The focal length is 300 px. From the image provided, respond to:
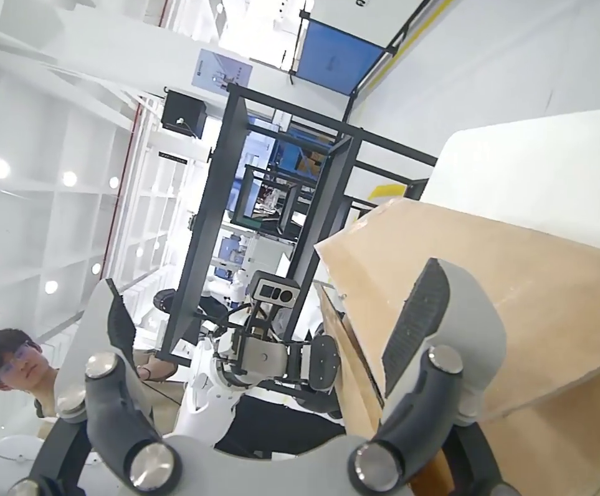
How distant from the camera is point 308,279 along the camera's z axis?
2.731 ft

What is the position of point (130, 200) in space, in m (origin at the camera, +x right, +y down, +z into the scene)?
(-2.768, -0.721, 4.751)

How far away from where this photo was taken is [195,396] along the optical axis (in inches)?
17.99

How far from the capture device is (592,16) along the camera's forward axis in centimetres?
104.2

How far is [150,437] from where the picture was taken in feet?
0.207

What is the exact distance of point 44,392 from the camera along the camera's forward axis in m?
0.832

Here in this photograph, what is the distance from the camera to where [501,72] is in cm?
148.2

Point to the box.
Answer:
[544, 324]

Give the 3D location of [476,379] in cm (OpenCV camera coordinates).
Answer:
(4.5, 3.4, 7.8)

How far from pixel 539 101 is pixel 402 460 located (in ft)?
5.255

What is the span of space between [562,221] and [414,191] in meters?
0.802

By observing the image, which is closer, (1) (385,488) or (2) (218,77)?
(1) (385,488)

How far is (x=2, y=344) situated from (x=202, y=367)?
0.829m

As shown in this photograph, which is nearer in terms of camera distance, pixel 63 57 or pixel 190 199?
pixel 63 57

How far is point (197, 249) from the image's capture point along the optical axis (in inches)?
32.26

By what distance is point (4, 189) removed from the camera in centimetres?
304.8

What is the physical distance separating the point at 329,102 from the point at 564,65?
3.256 metres

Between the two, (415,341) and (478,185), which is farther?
(478,185)
